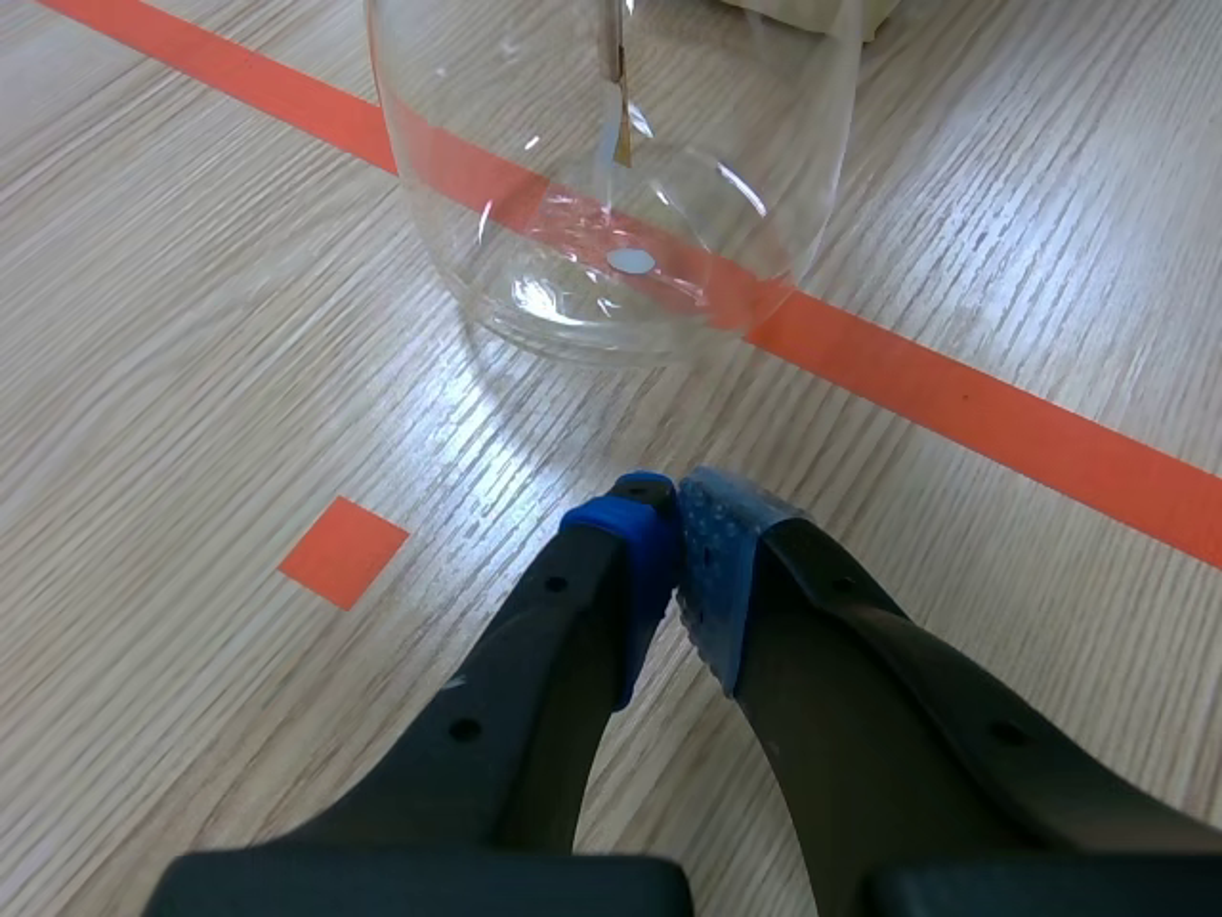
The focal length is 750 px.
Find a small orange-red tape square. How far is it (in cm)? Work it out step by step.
Location: (350, 545)
Opposite edges: (313, 590), (372, 514)
Size in the image = √((372 - 313)² + (590 - 514)²) = 96 px
Real size ≈ 1.9 cm
Depth = focal length · real size / size in the image = 750 · 1.9 / 96 = 14.8 cm
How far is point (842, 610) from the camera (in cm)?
8.4
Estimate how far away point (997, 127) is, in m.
0.203
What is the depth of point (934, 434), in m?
0.159
